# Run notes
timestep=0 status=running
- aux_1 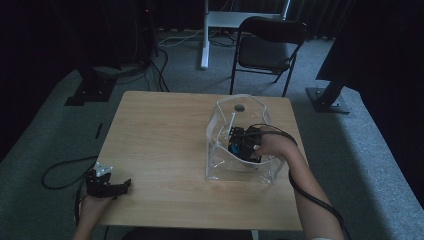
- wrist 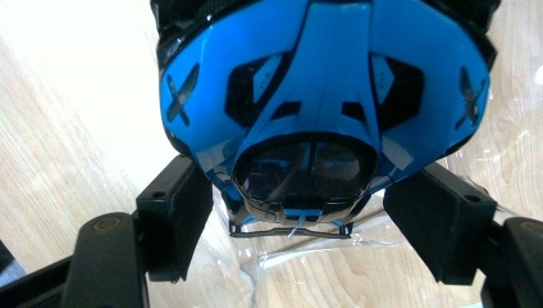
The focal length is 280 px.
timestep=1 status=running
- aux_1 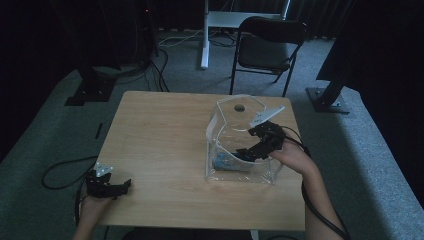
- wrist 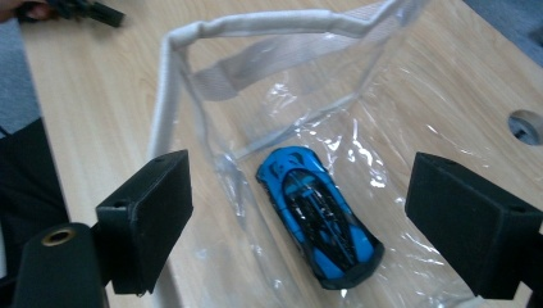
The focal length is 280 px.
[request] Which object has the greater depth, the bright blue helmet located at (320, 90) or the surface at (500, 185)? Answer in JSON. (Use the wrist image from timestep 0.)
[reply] {"answer": "surface at (500, 185)"}
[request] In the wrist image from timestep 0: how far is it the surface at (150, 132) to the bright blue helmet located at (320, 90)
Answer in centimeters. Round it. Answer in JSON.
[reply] {"answer_cm": 18}
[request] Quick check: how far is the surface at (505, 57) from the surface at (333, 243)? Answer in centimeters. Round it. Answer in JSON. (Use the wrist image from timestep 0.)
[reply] {"answer_cm": 21}
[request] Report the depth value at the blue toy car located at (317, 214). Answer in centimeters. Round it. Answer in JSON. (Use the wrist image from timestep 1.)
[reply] {"answer_cm": 27}
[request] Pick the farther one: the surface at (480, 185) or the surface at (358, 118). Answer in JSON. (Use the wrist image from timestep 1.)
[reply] {"answer": "surface at (358, 118)"}
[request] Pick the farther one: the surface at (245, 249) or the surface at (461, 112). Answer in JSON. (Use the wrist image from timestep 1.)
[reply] {"answer": "surface at (461, 112)"}
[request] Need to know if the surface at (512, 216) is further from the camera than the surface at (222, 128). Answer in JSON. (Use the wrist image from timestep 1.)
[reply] {"answer": false}
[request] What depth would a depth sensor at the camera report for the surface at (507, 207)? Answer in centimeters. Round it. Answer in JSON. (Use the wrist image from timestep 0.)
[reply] {"answer_cm": 27}
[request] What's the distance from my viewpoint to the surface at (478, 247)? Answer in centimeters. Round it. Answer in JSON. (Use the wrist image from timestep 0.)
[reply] {"answer_cm": 7}
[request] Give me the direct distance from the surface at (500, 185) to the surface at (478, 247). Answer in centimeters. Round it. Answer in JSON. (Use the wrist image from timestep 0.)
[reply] {"answer_cm": 26}
